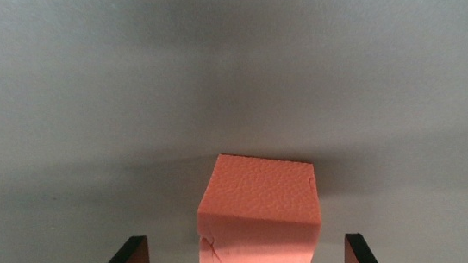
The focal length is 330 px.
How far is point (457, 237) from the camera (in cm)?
22.4
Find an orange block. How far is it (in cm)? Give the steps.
Pixel: (258, 209)
Opposite edges: (198, 229), (317, 241)
Span in pixels = √((317 − 198)² + (241 − 229)²) = 120 px
Physical span ≈ 5.7 cm
Depth = focal length × physical span ÷ span in pixels = 330 × 5.7 ÷ 120 = 15.7 cm
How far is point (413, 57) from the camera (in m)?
0.180
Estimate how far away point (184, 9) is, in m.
0.176
